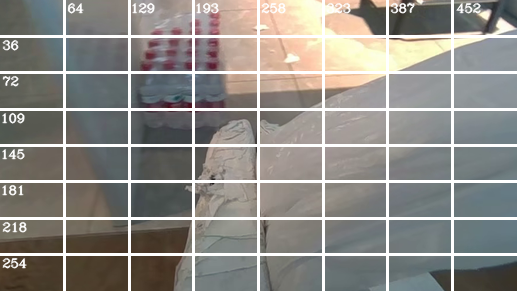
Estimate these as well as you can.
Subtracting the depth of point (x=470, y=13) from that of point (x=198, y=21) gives -58.8 cm.
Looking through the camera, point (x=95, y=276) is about 79.5 cm away.
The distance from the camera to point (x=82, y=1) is 67.1 cm.
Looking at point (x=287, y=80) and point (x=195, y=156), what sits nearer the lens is point (x=195, y=156).
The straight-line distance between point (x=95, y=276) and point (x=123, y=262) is 6.4 cm.
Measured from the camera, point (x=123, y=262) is 82.3 cm away.
